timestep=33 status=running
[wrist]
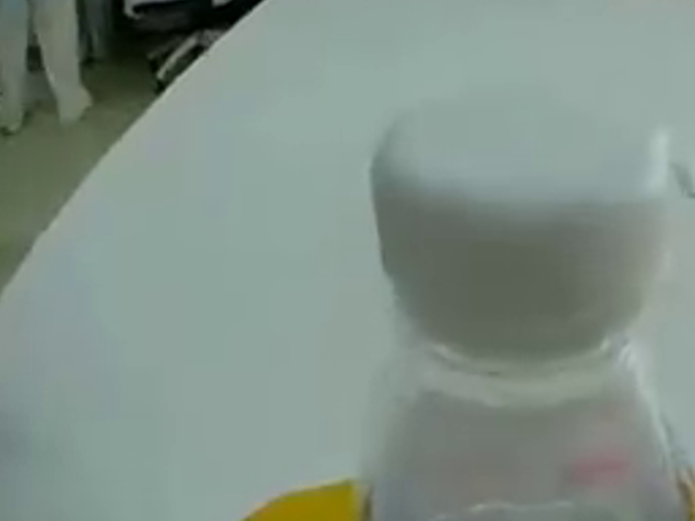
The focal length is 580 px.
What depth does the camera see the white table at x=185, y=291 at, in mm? 319
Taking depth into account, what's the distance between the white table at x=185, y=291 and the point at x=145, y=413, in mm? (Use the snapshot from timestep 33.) 81
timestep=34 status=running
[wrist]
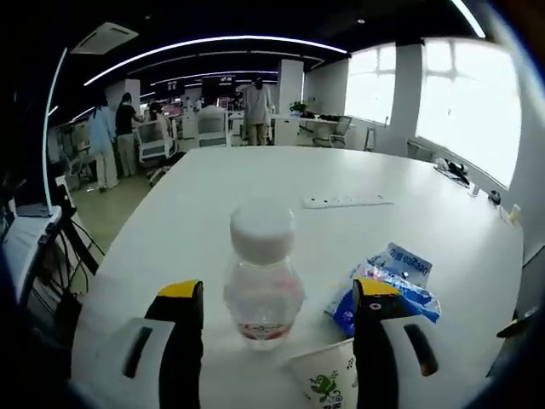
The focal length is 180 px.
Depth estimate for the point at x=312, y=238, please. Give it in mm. 336
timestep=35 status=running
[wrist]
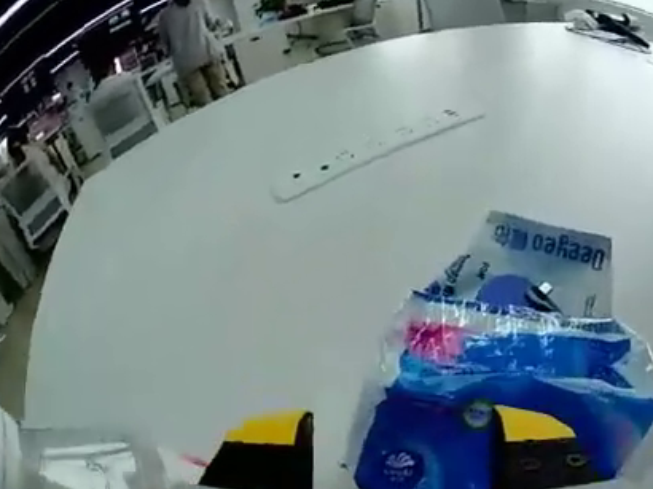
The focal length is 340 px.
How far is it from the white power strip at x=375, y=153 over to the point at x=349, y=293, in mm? 200
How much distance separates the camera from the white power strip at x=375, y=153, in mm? 384
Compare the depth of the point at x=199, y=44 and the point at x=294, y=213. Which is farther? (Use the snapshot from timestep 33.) point at x=199, y=44
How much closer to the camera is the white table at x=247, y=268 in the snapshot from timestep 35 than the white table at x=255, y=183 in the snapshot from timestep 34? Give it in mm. 223
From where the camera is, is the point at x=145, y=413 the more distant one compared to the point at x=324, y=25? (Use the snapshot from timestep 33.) no
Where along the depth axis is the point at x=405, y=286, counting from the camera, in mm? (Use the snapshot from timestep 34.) 176
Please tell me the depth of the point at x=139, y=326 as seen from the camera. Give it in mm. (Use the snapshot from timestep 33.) 302
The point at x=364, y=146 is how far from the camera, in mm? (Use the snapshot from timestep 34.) 3124
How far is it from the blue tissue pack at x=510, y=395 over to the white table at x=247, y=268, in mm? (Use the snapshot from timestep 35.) 243
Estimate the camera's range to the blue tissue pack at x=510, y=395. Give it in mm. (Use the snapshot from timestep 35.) 115
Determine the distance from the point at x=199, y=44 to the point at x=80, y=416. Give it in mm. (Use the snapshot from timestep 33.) 2659
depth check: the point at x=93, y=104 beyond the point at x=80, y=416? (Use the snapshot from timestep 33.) yes
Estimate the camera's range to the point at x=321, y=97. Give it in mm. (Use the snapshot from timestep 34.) 5235
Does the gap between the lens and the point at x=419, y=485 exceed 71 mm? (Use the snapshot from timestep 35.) yes
